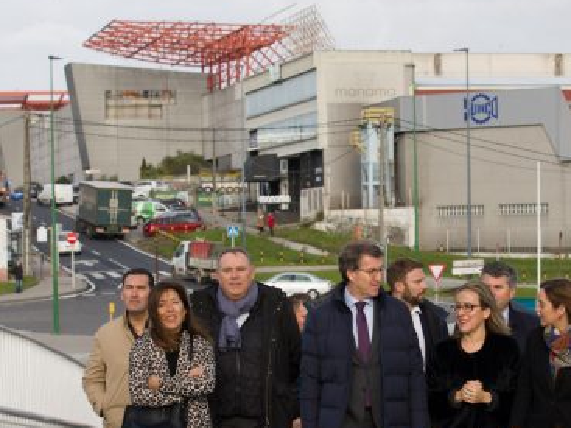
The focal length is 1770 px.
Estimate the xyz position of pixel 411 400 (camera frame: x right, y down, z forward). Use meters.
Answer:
(0.76, 1.13, 10.65)

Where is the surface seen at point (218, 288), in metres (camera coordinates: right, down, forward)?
(-0.42, 0.46, 11.02)

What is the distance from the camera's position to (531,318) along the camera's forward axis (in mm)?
12396

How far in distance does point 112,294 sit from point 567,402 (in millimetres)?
67516

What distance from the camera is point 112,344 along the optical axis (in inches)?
449

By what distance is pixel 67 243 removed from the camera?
3160 inches

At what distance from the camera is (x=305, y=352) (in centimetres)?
1072

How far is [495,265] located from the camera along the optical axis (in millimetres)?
12298

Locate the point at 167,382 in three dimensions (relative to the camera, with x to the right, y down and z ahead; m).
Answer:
(-0.71, 1.01, 10.70)

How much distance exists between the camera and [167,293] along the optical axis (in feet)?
35.4

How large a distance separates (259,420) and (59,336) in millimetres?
46404

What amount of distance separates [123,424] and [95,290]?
69.6 meters

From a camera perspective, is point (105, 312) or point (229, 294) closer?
point (229, 294)

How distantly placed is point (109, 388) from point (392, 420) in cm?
195

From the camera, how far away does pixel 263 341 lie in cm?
1096

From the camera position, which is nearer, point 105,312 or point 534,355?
point 534,355

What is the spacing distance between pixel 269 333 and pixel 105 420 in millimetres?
1328

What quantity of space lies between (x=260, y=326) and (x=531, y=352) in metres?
1.72

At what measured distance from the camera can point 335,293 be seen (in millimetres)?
10816

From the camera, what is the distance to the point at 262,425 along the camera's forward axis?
1093 cm

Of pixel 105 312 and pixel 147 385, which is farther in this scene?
pixel 105 312
